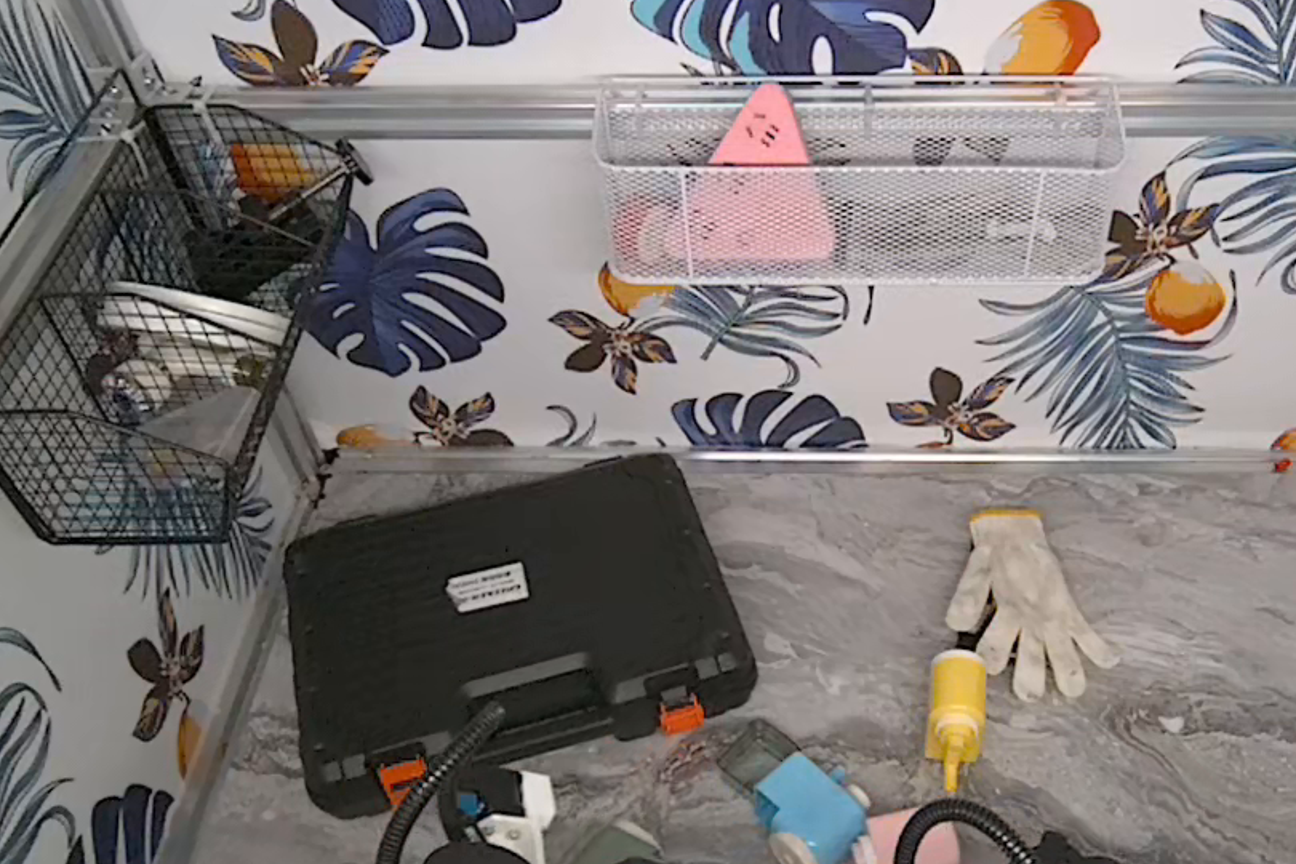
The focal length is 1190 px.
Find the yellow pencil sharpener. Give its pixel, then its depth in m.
(957, 722), 0.956 m
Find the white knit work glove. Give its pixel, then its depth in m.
(1036, 620), 1.082 m
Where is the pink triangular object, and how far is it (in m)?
(759, 197), 0.930 m
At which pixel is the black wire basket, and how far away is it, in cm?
(117, 364), 85.7 cm
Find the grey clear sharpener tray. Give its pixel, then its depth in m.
(756, 751), 1.015 m
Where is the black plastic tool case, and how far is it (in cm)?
(440, 636), 101.5 cm
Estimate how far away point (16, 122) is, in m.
0.821
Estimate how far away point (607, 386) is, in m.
1.218
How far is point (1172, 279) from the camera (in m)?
1.107
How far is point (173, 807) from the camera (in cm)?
103.7
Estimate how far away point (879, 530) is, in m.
1.192
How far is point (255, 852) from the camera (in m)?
0.976
